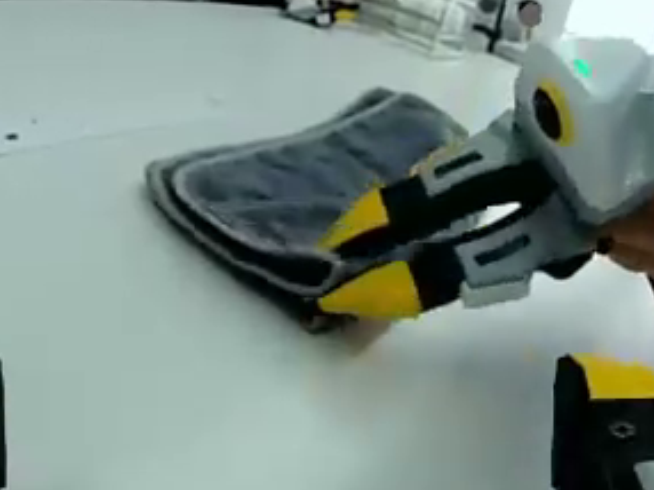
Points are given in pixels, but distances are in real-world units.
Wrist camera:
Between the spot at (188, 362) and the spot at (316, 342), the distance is 6.7 centimetres.
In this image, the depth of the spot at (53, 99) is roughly 38.3 centimetres.
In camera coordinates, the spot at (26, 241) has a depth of 23.2 centimetres.
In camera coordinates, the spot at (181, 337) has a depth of 22.1 centimetres.
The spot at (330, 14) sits 111.5 centimetres from the camera.
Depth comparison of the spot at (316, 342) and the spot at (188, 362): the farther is the spot at (316, 342).
